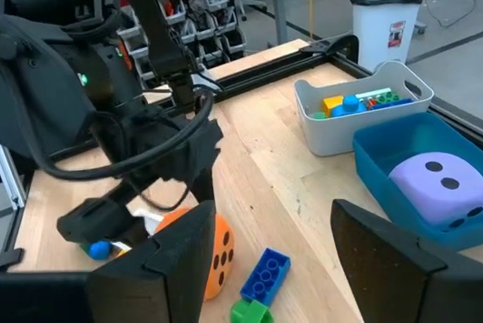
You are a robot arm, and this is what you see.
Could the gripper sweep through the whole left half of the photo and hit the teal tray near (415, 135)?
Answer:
no
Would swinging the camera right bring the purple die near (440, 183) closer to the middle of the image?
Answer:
yes
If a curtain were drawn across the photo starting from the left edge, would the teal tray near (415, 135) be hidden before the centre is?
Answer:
no
